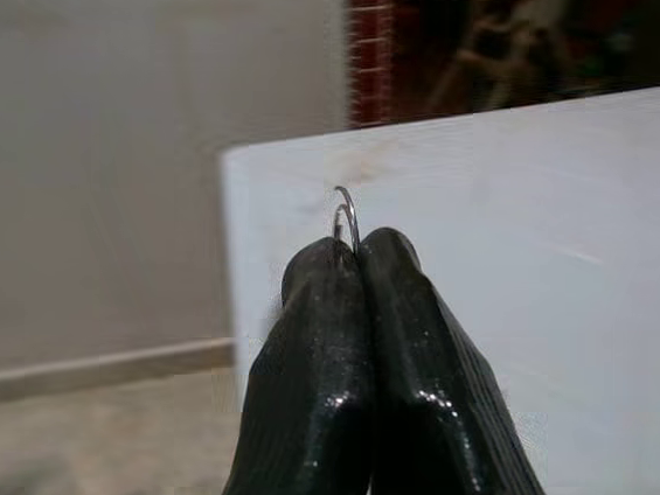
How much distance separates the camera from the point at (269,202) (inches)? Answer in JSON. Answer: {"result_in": 15.2}
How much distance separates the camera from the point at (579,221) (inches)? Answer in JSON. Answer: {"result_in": 13.2}
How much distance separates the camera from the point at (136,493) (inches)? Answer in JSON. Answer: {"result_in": 35.9}
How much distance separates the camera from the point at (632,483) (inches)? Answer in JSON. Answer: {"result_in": 7.1}
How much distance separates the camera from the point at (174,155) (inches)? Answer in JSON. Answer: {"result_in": 33.7}
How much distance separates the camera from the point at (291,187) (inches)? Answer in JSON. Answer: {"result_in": 16.0}
